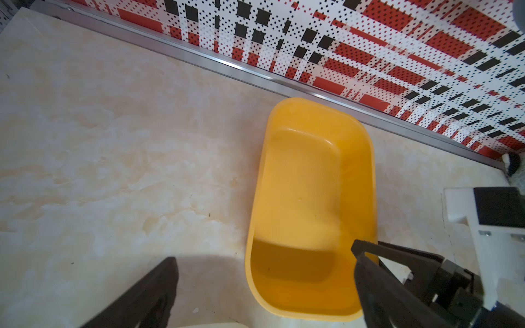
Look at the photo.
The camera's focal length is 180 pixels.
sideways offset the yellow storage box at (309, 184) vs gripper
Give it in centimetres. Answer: 7.2 cm to the right
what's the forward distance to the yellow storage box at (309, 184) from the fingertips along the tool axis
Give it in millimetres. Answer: 188 mm
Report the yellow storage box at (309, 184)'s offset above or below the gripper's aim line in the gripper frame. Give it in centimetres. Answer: 7.8 cm down
